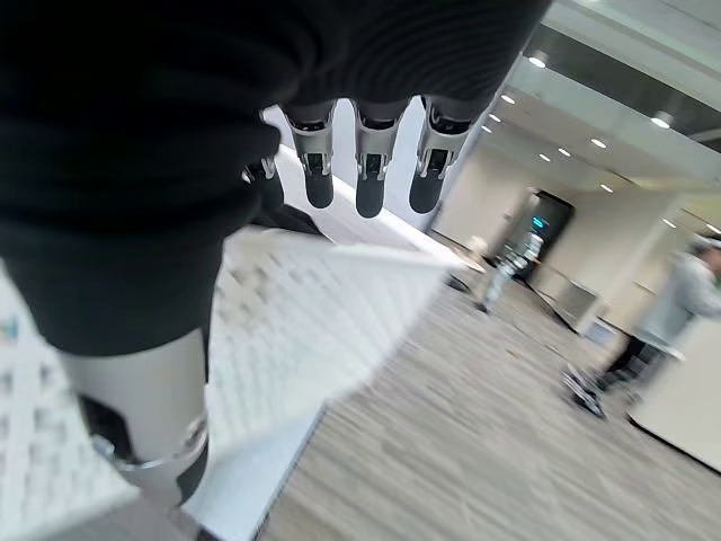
Input: Between the spot at (97,463) and the spot at (380,157), what's the distance, in millimetres?
Output: 191 mm
Input: Which is at a greater distance from the camera, the spot at (177,417) or the spot at (97,463)?
Output: the spot at (97,463)
Input: How far does the camera sit from the spot at (227,237), in millimetres?
Output: 62 mm
Input: I wonder if the spot at (380,157) is further away from the camera than the spot at (461,27). Reply YES or NO.
Output: YES
Input: I'm trying to figure out if the spot at (125,487) or the spot at (149,283) is closer to the camera. Which?
Output: the spot at (149,283)
